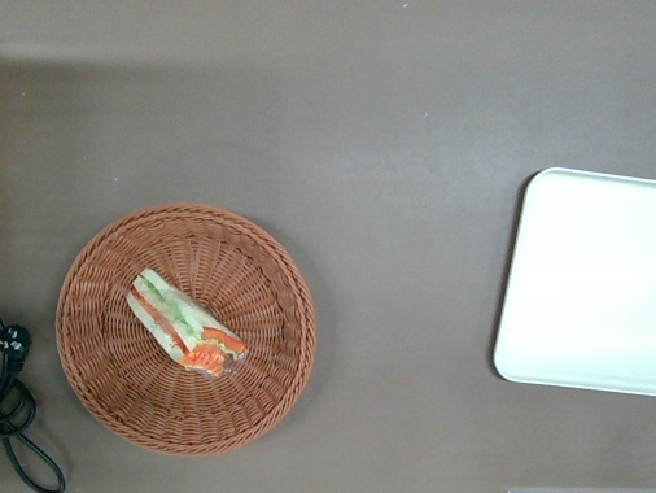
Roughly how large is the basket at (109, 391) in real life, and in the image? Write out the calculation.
Real size ≈ 29.3 cm
Edges: (56, 330), (315, 330)
Apparent size = 315 - 56 = 259 px
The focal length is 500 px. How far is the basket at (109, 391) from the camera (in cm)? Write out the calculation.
Depth = focal length * real size / apparent size = 500 * 29.3 / 259 = 56.6 cm
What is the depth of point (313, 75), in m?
0.581
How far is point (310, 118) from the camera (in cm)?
58.9
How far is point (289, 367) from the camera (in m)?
0.599
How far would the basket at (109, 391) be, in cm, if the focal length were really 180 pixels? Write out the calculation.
Depth = focal length * real size / apparent size = 180 * 29.3 / 259 = 20.4 cm
